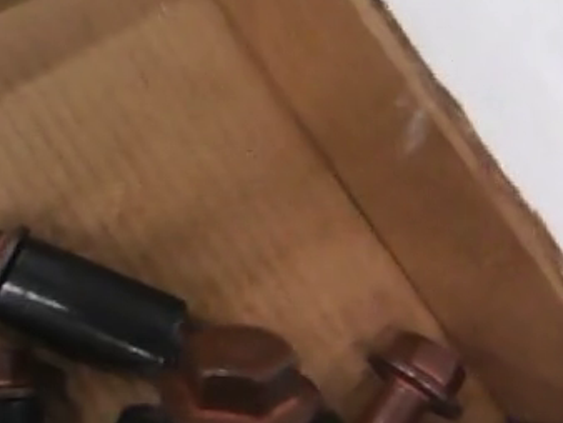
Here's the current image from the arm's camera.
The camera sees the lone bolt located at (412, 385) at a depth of 16.3 cm.
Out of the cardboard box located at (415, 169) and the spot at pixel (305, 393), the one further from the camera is the cardboard box located at (415, 169).
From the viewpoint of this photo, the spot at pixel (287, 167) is 18.4 cm away.
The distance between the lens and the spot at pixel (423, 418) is 17.6 cm.
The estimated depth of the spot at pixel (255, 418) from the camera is 10.1 cm.
